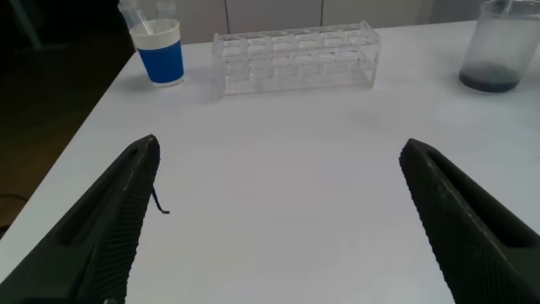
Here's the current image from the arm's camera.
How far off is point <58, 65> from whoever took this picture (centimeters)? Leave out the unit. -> 266
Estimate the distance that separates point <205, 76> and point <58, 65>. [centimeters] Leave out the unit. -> 281
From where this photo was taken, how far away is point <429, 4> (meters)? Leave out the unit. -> 1.08
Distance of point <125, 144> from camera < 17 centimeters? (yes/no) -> no
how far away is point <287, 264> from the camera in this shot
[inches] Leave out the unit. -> 11
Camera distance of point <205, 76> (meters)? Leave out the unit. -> 0.55
